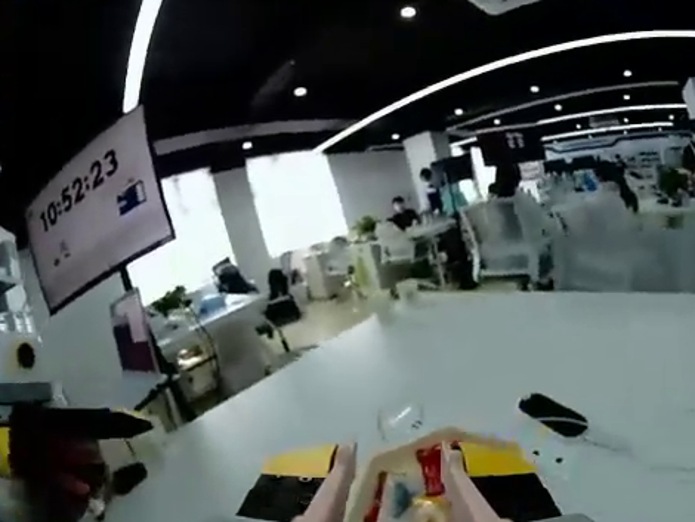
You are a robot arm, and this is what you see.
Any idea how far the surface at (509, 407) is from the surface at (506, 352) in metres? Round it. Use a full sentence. A string stretched from the surface at (509, 407) to the surface at (506, 352) would measure 0.18 meters.
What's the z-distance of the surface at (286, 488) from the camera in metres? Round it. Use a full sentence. As far as I can tell, the surface at (286, 488) is 0.07 meters from the camera.
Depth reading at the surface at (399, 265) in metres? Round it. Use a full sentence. The surface at (399, 265) sits 4.05 meters from the camera.
